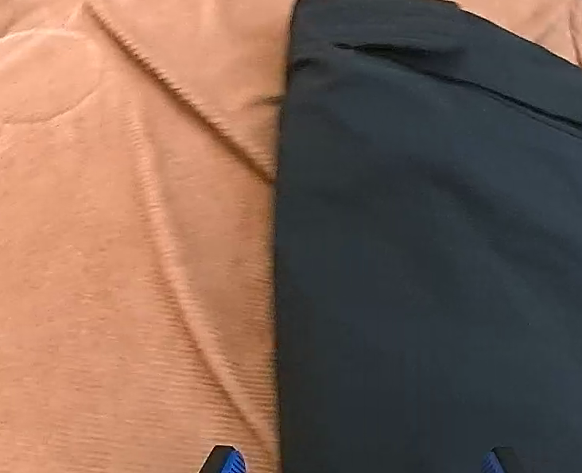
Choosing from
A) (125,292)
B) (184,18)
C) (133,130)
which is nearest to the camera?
(125,292)

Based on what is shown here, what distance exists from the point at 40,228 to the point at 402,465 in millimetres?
129

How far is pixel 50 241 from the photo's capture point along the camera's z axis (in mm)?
132

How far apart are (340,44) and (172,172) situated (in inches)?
3.59

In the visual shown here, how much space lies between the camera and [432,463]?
13.3 cm

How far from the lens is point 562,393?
0.525 feet

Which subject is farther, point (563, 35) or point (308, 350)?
point (563, 35)

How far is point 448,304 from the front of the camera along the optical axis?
0.16 metres

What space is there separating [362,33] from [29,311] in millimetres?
168

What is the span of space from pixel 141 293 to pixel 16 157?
6.1cm

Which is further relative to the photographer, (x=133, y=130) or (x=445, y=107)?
(x=445, y=107)

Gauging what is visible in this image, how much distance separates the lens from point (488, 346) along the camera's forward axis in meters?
0.16

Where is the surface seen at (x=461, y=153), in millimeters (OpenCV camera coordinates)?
(66, -35, 184)

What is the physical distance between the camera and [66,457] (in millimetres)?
109

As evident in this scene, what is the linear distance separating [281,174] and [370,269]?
0.144 feet

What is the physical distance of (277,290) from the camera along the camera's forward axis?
0.15 metres

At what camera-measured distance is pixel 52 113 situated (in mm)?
148

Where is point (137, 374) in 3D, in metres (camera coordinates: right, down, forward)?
(-0.043, 0.037, 0.128)

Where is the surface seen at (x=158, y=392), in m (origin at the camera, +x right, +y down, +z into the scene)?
(-0.038, 0.042, 0.128)

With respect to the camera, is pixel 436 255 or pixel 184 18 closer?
pixel 436 255

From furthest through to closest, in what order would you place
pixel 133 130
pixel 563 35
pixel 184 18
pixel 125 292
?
pixel 563 35 > pixel 184 18 > pixel 133 130 > pixel 125 292

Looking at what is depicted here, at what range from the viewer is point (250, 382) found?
0.14 metres

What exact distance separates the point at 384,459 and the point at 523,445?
0.184 feet
